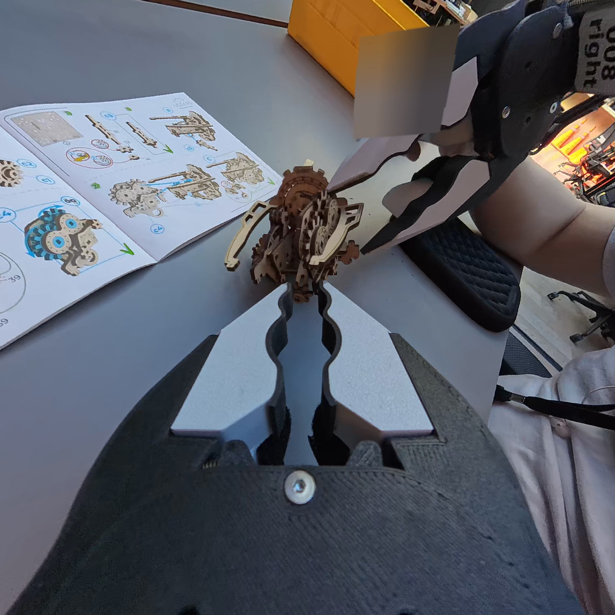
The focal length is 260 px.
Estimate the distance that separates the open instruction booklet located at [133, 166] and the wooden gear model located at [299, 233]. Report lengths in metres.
0.146

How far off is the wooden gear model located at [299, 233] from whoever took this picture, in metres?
0.141

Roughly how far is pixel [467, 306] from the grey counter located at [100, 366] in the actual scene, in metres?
0.311

